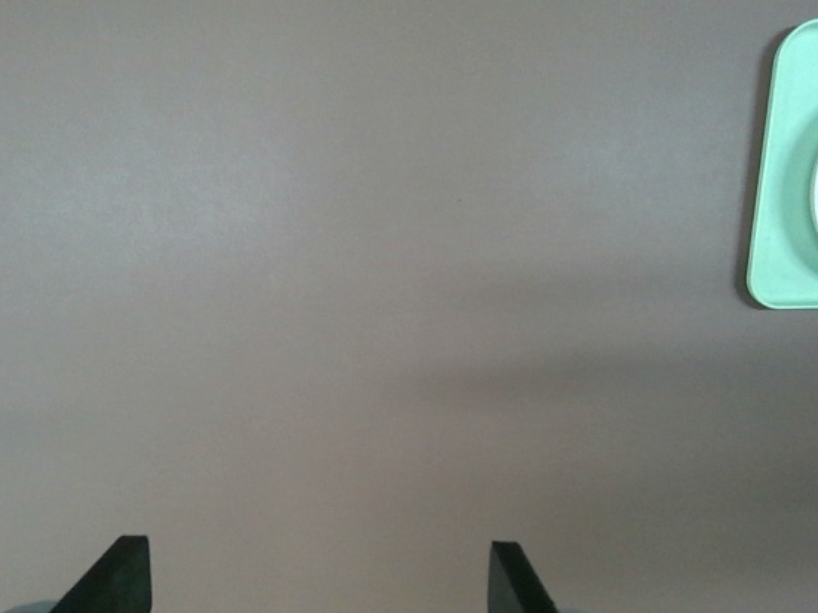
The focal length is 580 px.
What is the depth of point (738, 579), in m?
0.644
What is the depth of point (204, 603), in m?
0.650
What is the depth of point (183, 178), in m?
0.561
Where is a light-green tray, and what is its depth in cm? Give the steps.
Pixel: (789, 253)
Edge pixels: (786, 37), (786, 307)
Span in the image = 307 - 37 = 270 px
Real span ~ 25.5 cm
Depth = focal length * real span / span in the image = 580 * 25.5 / 270 = 54.8 cm
